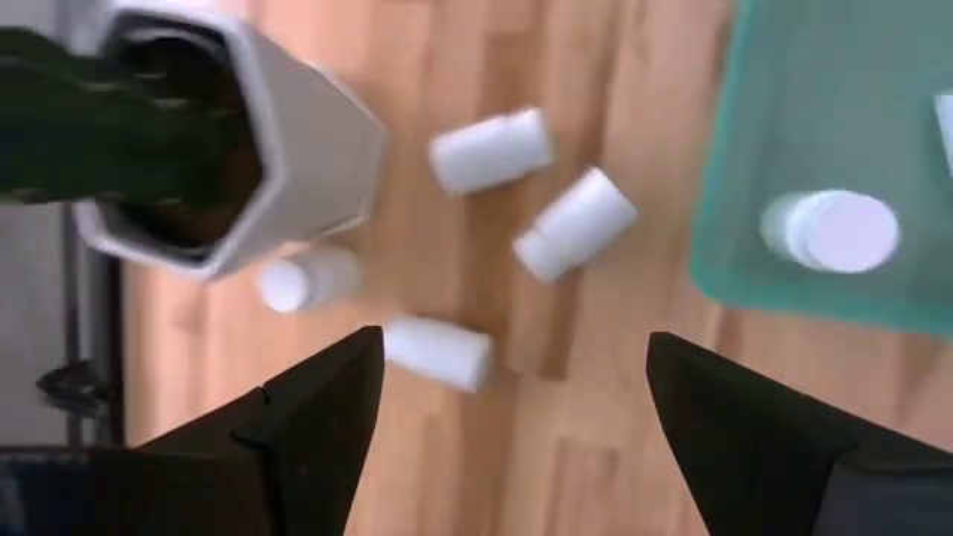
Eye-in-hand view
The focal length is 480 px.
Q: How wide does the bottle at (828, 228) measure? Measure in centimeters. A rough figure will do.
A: About 4 cm.
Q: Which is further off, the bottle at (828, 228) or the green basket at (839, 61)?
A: That's the green basket.
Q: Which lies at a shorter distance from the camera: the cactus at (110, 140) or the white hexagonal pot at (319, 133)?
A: The cactus is closer to the camera.
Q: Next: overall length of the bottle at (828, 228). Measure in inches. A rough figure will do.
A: I make the bottle at (828, 228) about 3 in.
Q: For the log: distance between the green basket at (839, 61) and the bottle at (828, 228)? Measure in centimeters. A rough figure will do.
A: It comes to 12 cm.
